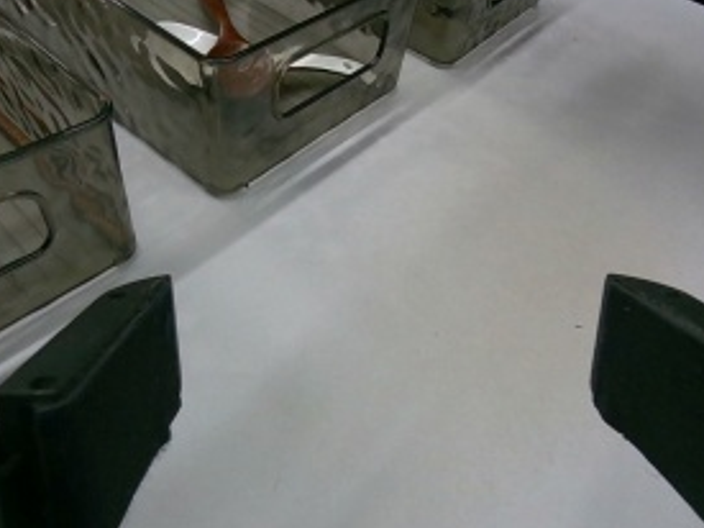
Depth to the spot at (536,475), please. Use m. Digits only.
0.209
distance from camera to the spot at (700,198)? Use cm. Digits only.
32.6
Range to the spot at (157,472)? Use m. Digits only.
0.190
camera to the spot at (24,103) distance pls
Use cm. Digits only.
25.3
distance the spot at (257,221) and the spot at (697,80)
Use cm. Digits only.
35.3
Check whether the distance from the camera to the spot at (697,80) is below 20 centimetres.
nope
